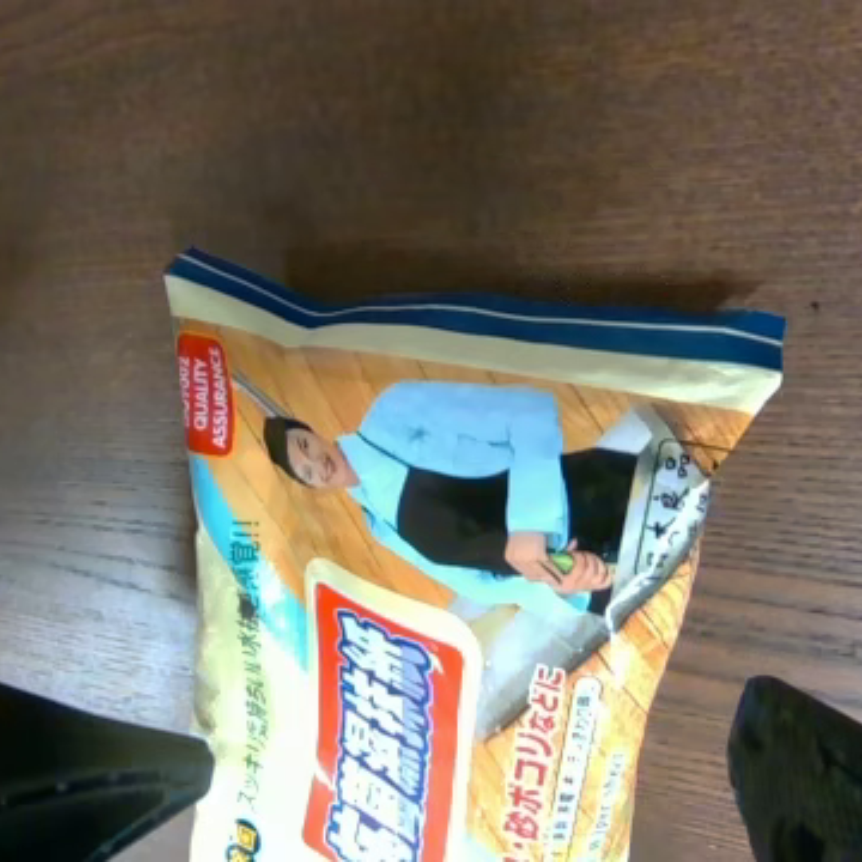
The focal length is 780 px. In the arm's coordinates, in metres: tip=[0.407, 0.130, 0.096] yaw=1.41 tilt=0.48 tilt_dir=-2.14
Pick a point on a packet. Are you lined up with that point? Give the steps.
Packet: pixel (460, 446)
Spot straight below the gripper: (502, 535)
Error right in the picture ~ -0.009 m
Error up in the picture ~ 0.017 m
Picture right, in the arm's axes = (cos(yaw), sin(yaw)) = (cos(1.41), sin(1.41)) = (0.160, 0.987)
Picture up, in the arm's axes = (-sin(yaw), cos(yaw)) = (-0.987, 0.160)
Move = error right * picture right + error up * picture up = -0.009 * (0.160, 0.987) + 0.017 * (-0.987, 0.160) = (-0.018, -0.006) m
New position = tip + move = (0.407, 0.130) + (-0.018, -0.006) = (0.389, 0.124) m
Distance to move = sqrt((-0.018)**2 + (-0.006)**2) = 0.019 m
Lined up (within 0.02 m)? 0.019 < 0.02, so yes
